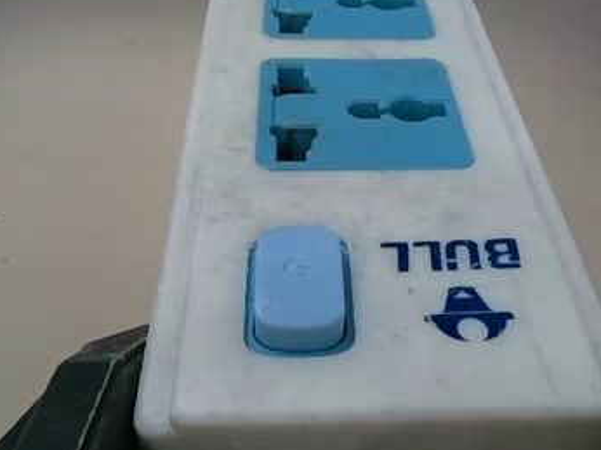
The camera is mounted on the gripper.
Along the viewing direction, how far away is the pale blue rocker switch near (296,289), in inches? Around 3.0 inches.
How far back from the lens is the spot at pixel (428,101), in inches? 4.4 inches from the camera.
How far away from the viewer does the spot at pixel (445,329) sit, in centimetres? Its depth is about 7.6 centimetres.
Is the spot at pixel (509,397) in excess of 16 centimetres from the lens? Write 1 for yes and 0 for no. 0
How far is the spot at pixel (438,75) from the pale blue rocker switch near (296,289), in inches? Looks like 2.2 inches.
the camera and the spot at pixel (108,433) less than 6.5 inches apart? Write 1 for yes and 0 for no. 1
